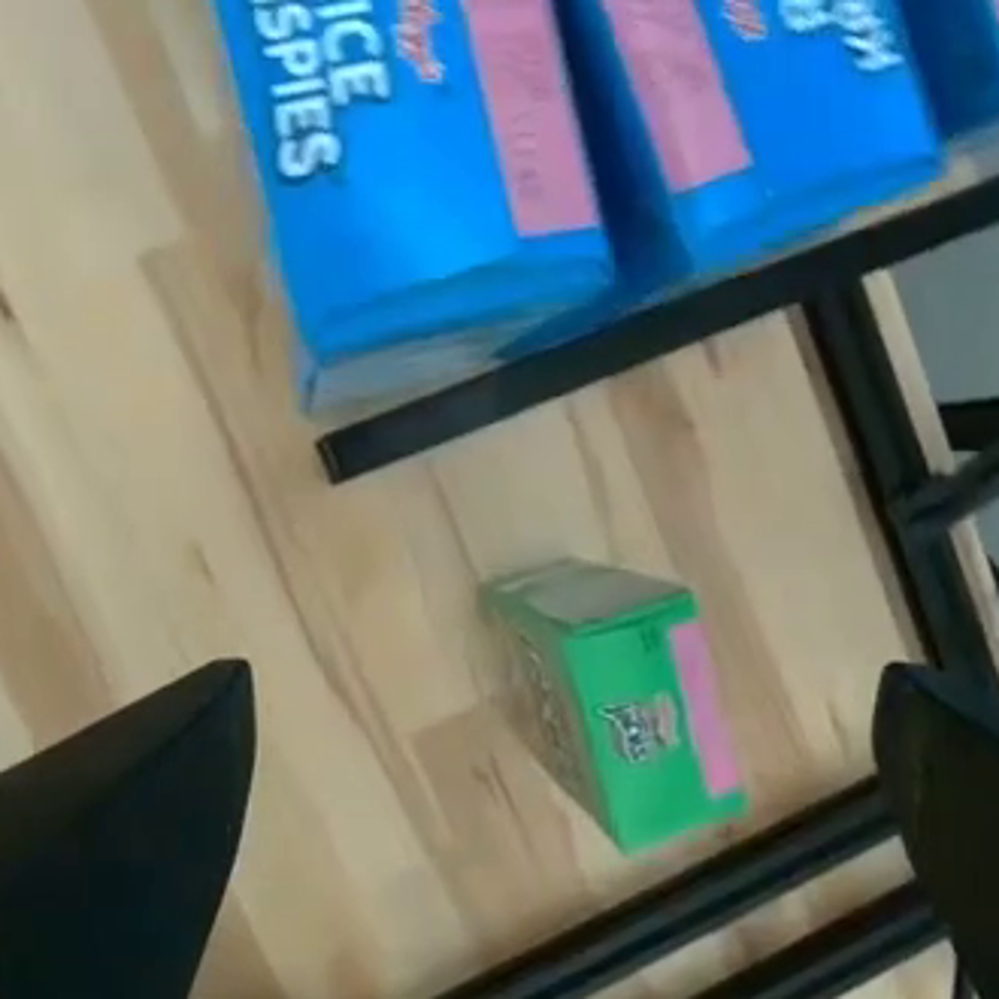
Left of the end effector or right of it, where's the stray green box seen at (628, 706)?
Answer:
right
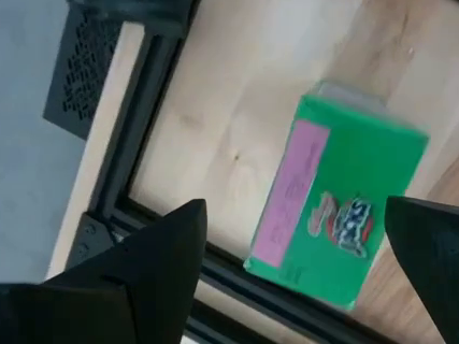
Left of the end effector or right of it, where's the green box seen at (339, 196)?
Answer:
right
